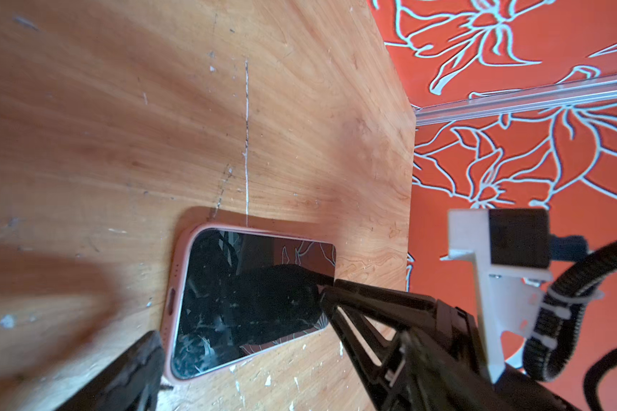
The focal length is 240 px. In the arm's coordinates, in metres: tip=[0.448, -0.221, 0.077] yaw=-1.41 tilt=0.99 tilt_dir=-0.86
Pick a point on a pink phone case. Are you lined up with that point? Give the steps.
Pink phone case: pixel (180, 257)
Where the gripper would land if it went straight down: (200, 310)
Offset right in the image: about -0.010 m
Offset up in the image: about 0.027 m
Image right, in the arm's axes = (cos(yaw), sin(yaw)) = (cos(-1.41), sin(-1.41)) = (0.160, -0.987)
Image up, in the arm's axes = (-sin(yaw), cos(yaw)) = (0.987, 0.160)
Move = offset right * image right + offset up * image up = -0.010 * (0.160, -0.987) + 0.027 * (0.987, 0.160) = (0.025, 0.014) m
Goal = tip + move = (0.448, -0.221) + (0.025, 0.014) = (0.473, -0.207) m
Length of the move = sqrt(0.025^2 + 0.014^2) = 0.029 m
Lined up (within 0.02 m)? 0.029 >= 0.02, so no
